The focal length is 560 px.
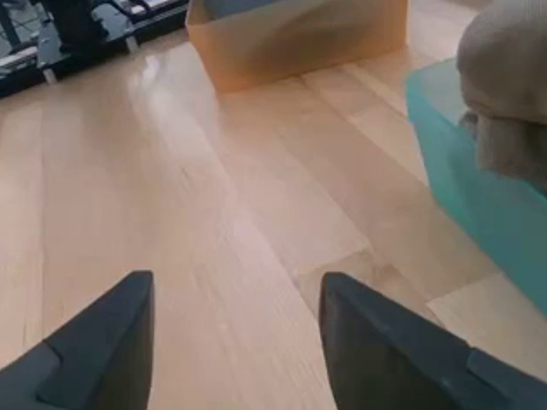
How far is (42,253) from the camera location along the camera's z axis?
0.37 metres

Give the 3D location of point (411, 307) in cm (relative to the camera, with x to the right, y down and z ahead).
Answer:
(5.9, 4.5, 26.0)

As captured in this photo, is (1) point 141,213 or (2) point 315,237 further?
(1) point 141,213

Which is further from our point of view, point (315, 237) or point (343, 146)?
point (343, 146)

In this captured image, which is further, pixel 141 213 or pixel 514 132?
pixel 141 213

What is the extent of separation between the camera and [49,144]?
52.8 cm

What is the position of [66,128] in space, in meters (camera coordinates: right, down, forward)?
(-0.211, -0.078, 0.550)

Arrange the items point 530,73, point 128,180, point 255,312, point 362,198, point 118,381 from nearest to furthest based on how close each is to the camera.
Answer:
1. point 118,381
2. point 530,73
3. point 255,312
4. point 362,198
5. point 128,180

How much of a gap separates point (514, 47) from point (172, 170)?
0.27 m

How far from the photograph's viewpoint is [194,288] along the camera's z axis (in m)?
0.30

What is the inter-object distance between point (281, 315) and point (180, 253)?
83mm

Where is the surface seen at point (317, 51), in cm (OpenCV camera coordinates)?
(3.6, -13.3, 49.9)

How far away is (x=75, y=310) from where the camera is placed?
31.6 cm

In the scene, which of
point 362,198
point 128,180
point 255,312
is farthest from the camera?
point 128,180

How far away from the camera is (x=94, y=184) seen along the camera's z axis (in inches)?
17.09

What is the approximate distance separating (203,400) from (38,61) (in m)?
0.59

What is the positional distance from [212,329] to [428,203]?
0.14 m

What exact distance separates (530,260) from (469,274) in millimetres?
26

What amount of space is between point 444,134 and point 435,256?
5.9cm

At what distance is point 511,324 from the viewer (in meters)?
0.24

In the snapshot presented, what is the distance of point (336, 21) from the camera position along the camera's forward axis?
1.572 ft

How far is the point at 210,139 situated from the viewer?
0.45 meters

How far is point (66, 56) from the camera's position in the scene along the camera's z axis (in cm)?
69.1
